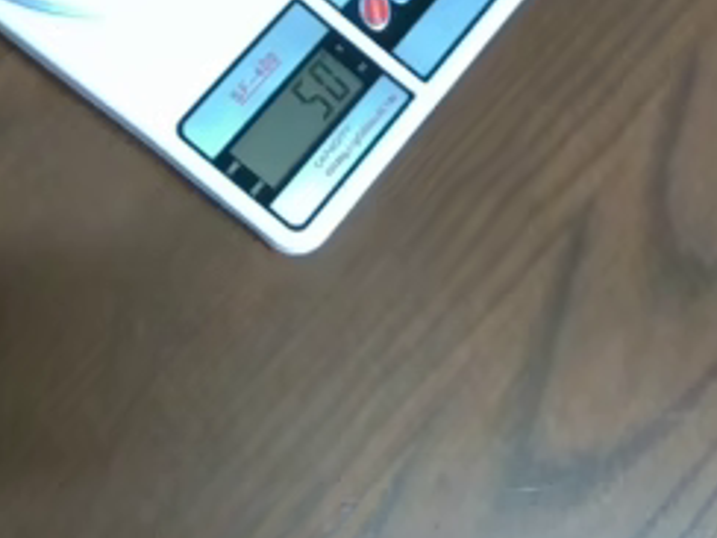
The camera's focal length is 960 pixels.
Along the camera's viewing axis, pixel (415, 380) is 0.330 m out.
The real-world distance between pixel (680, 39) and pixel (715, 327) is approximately 0.117 m.
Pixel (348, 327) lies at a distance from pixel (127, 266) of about 0.079 m.
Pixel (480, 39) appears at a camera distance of 0.353 m.
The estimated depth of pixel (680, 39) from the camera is 0.381 m.
